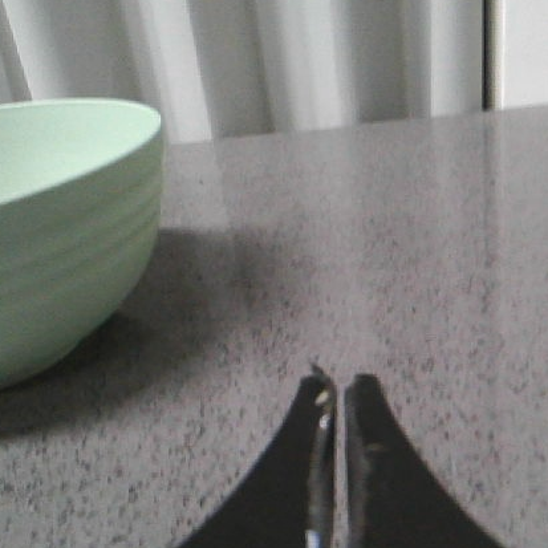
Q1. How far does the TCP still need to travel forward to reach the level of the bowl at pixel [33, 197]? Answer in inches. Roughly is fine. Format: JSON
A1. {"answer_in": 4}

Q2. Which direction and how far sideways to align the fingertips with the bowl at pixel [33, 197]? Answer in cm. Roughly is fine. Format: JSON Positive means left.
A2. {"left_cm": 10}

